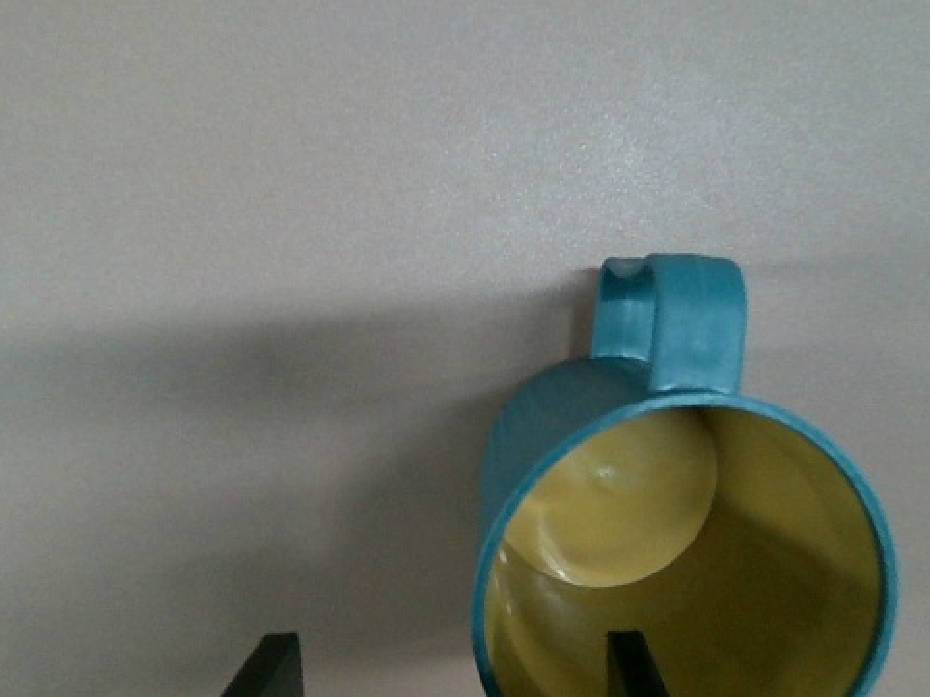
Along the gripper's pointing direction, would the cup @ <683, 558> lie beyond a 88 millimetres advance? no
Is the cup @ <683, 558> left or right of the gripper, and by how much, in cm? 6.5 right
